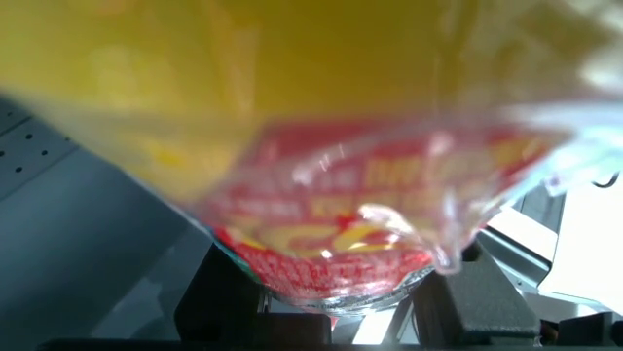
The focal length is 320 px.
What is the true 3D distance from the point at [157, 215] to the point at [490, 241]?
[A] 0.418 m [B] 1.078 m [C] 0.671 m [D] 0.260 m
[A] 0.418 m
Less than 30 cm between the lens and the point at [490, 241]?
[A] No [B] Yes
[A] No
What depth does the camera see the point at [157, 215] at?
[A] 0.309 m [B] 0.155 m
[A] 0.309 m
